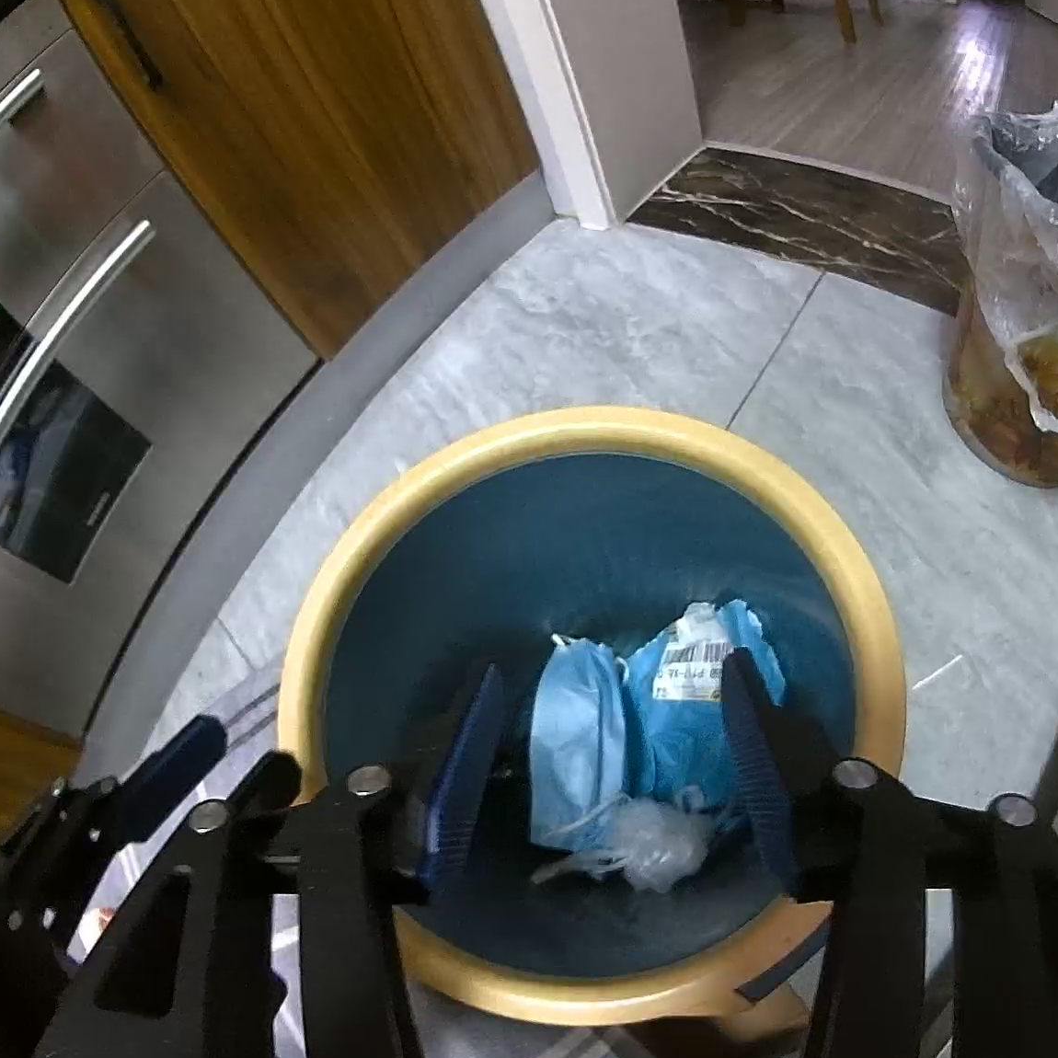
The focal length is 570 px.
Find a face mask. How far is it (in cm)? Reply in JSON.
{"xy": [581, 751], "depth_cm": 32.9}
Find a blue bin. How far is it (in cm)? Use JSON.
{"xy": [825, 557], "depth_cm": 21.2}
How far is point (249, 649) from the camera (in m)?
0.57
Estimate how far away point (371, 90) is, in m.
0.45
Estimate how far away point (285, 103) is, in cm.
37.8
